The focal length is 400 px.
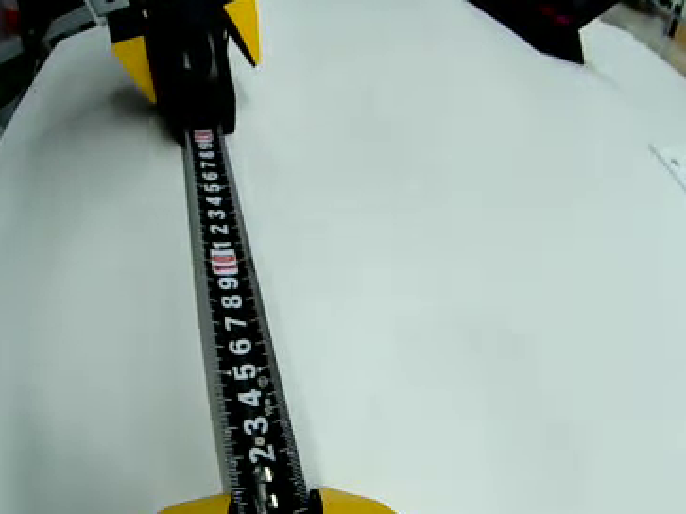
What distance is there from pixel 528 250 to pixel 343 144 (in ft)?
0.39

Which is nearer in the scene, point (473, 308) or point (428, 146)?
point (473, 308)

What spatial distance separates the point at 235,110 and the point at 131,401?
182 millimetres

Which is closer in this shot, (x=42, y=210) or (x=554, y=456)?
(x=554, y=456)

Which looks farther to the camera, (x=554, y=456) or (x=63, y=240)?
(x=63, y=240)

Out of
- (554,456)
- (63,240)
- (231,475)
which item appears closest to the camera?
(231,475)

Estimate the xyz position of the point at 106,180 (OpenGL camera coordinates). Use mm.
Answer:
(-139, 49, -207)

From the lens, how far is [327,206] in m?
0.20

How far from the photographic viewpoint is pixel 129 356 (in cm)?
14.3

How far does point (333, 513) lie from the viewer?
8.3 centimetres

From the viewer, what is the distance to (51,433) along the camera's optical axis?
0.12m

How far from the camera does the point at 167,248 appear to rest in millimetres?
178

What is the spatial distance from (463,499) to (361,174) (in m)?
0.16

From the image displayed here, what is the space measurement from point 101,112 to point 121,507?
28.0cm

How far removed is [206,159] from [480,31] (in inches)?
13.92

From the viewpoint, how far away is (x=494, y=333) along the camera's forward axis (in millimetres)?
162

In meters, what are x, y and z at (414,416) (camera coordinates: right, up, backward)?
(0.028, -0.058, -0.139)

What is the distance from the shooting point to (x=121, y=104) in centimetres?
26.2

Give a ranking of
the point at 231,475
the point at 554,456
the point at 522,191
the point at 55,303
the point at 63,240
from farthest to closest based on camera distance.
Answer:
the point at 522,191, the point at 63,240, the point at 55,303, the point at 554,456, the point at 231,475

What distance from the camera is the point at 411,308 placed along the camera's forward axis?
167 millimetres

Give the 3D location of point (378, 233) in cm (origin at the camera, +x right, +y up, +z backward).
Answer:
(1.7, 1.1, -19.0)

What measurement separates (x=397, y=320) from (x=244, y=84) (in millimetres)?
212

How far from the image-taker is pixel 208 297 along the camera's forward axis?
153mm
